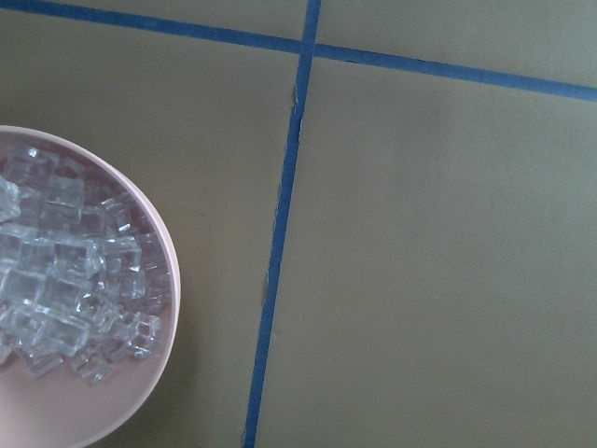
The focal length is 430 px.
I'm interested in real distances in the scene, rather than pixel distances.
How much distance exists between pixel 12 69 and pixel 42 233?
0.474 ft

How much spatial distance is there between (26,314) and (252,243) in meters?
0.163

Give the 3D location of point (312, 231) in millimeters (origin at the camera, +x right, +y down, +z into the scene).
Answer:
(11, 8, 348)

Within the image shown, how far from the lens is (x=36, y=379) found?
0.317 m

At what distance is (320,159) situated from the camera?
0.342 metres

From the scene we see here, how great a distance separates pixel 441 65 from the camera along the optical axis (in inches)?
13.21

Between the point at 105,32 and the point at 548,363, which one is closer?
the point at 105,32

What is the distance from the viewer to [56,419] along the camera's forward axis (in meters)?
0.299

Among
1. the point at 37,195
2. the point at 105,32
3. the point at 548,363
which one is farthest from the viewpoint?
the point at 548,363

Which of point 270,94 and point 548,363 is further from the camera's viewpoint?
point 548,363

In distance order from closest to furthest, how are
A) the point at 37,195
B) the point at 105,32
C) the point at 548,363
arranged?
1. the point at 37,195
2. the point at 105,32
3. the point at 548,363

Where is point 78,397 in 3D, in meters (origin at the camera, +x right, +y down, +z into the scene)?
(-0.159, 0.126, 0.310)

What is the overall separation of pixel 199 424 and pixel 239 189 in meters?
0.200

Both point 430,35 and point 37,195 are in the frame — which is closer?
point 37,195

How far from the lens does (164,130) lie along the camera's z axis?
1.107ft

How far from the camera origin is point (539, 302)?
0.357 meters

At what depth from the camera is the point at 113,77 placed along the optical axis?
333 millimetres

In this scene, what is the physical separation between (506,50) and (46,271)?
0.372 metres

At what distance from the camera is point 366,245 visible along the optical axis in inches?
13.76

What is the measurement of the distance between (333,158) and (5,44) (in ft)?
0.878

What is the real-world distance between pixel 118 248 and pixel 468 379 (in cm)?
29.6

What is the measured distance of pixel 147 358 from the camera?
0.994 feet

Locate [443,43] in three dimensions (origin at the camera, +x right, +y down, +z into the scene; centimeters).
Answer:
(11.1, -13.9, 33.4)
